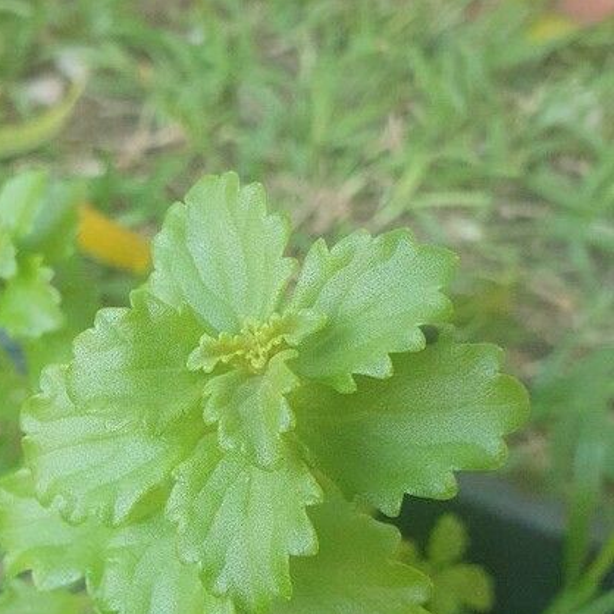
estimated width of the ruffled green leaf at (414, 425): 0.024 m
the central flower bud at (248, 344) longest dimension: 0.021 m
